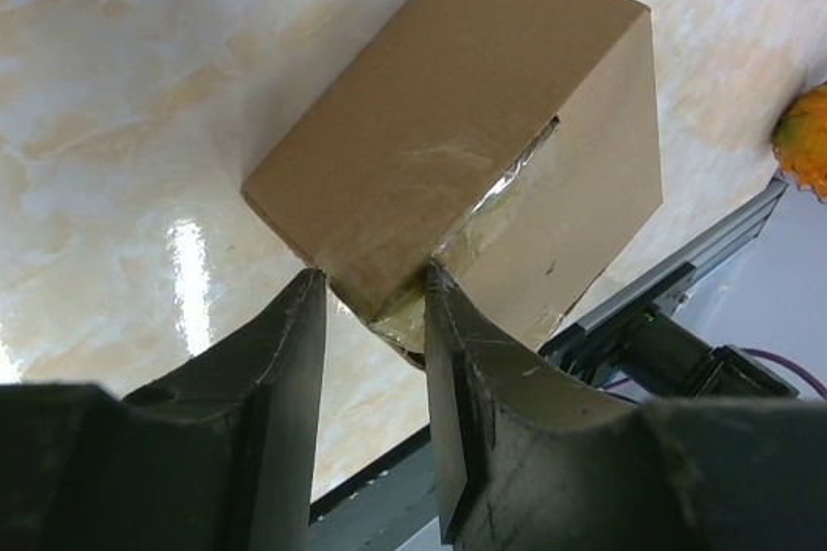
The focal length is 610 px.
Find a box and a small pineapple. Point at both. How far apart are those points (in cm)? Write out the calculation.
Box: at (482, 142), depth ≈ 14.7 cm
Small pineapple: at (815, 140), depth ≈ 49.3 cm
Difference in the image plane ≈ 34.2 cm
Depth difference = 49.3 - 14.7 = 34.6 cm
Straight-line distance = sqrt(difference in the image plane^2 + depth difference^2) = sqrt(34.2^2 + 34.6^2) = 48.6 cm
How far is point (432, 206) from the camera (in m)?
0.146
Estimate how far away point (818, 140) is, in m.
0.491
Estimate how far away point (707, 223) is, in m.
0.556
